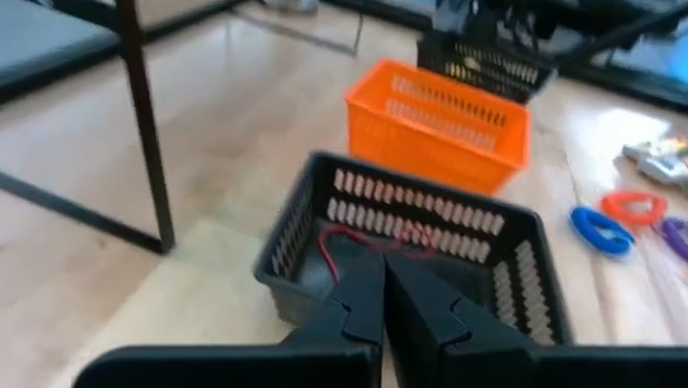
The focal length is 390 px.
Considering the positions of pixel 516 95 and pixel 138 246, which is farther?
pixel 516 95

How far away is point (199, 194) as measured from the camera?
0.948ft

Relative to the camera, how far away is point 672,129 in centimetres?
56.1

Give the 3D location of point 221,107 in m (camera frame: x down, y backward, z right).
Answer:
(-0.085, -0.381, -0.120)

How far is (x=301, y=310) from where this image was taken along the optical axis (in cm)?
19.9

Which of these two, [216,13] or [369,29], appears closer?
[216,13]

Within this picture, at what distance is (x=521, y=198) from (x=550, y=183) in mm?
53

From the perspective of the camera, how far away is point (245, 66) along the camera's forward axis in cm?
45.8

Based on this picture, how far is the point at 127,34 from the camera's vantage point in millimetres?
155

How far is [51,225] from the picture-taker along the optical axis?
0.24 metres

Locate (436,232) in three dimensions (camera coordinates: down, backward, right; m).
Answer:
(0.027, -0.273, 0.065)

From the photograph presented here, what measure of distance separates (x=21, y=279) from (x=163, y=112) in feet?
0.62

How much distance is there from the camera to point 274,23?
0.57 meters

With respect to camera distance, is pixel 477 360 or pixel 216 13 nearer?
pixel 477 360

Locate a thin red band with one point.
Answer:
(329, 256)

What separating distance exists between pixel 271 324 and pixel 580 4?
889 millimetres

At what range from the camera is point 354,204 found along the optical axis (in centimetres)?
27.3

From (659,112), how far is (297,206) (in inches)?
26.04
